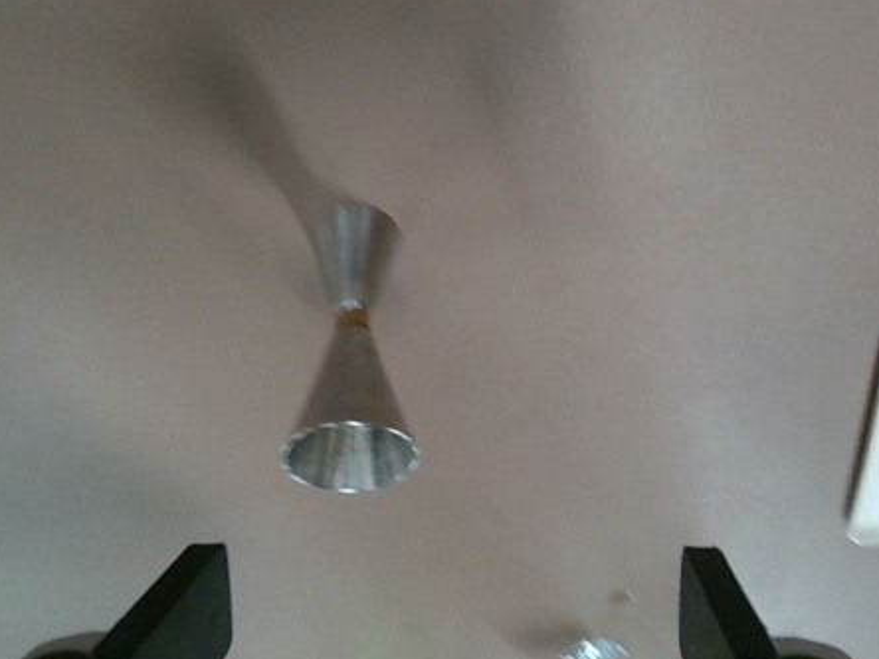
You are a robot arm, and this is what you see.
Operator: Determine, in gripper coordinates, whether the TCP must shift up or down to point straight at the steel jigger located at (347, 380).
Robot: up
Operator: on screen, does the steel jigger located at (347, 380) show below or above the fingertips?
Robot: Above
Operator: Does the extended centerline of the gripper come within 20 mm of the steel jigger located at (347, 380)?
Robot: No
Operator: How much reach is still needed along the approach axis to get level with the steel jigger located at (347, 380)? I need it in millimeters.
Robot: 116
